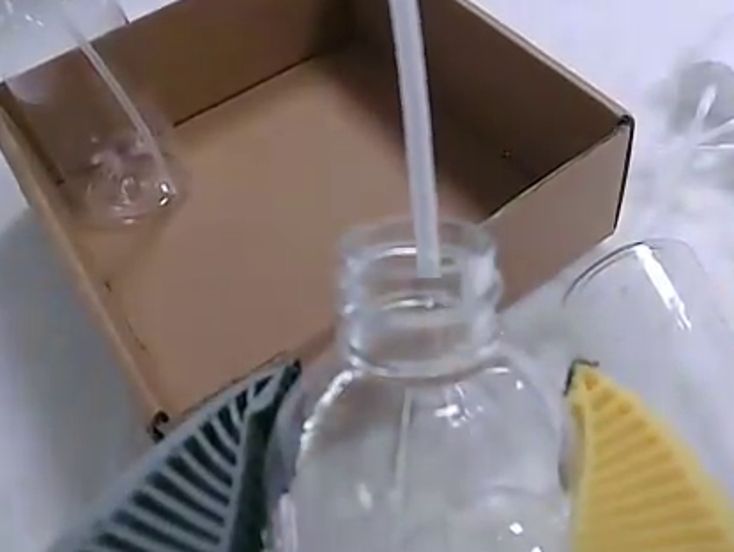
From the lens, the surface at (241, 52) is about 316 mm away.
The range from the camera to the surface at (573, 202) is 240 mm.
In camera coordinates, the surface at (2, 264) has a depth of 297 mm.
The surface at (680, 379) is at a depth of 241 mm.
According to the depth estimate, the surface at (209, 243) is 285 mm from the camera.
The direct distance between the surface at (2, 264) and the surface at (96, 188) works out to 45 mm.
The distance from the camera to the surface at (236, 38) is 311 mm.
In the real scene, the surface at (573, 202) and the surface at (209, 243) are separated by 128 mm, point to point.
